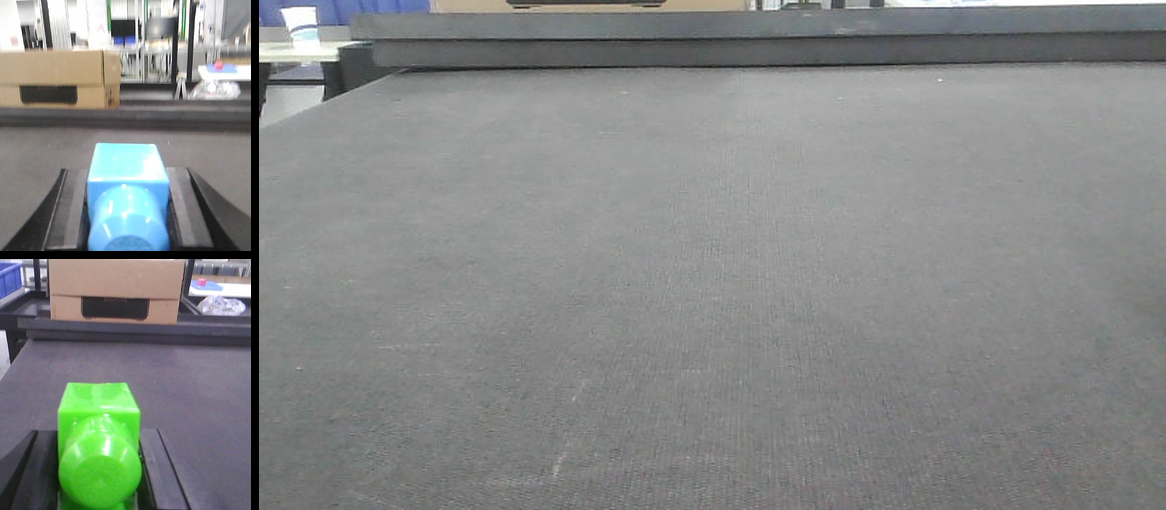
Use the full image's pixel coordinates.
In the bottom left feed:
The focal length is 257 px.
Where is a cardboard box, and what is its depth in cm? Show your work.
Position in the image: (115, 288)
Edges: (49, 291), (181, 291)
Apparent size = 181 - 49 = 132 px
Actual size ~ 45.2 cm
Depth = focal length * actual size / apparent size = 257 * 45.2 / 132 = 88.0 cm
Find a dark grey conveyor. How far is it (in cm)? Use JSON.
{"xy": [183, 395], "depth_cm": 66.7}
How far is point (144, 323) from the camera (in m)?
0.943
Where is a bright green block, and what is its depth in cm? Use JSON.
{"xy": [99, 431], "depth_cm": 8.7}
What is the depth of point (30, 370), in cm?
76.4
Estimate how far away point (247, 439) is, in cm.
53.0
